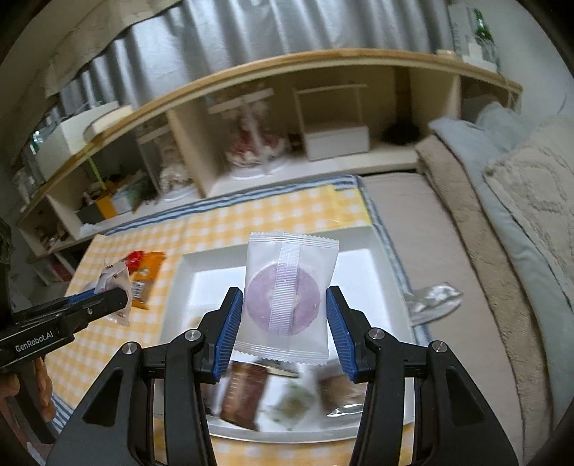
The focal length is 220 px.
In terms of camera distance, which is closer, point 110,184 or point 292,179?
point 292,179

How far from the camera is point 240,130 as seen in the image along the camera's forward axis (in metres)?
0.543

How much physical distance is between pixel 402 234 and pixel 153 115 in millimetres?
556

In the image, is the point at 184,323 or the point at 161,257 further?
the point at 161,257

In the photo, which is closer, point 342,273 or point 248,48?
point 342,273

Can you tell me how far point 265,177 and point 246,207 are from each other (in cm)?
12.5

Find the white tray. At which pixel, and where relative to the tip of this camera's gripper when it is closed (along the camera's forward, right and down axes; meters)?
(201, 258), offset (0.214, -0.132, 0.001)

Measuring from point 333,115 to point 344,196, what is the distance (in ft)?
0.868

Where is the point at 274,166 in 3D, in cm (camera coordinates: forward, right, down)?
(53.5, -2.0, -17.2)

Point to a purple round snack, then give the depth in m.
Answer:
[287,294], 0.100 m

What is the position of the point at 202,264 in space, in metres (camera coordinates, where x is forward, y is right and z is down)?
(0.351, -0.133, 0.048)

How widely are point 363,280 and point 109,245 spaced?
60.9 cm

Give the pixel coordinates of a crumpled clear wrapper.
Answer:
[432, 298]

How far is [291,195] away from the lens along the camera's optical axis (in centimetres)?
42.8

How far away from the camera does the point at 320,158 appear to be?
0.532 metres

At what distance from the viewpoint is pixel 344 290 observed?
287 mm

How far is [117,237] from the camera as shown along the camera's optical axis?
487mm

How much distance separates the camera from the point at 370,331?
0.074m

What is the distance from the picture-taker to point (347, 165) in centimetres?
49.5

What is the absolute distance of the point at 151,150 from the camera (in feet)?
1.625
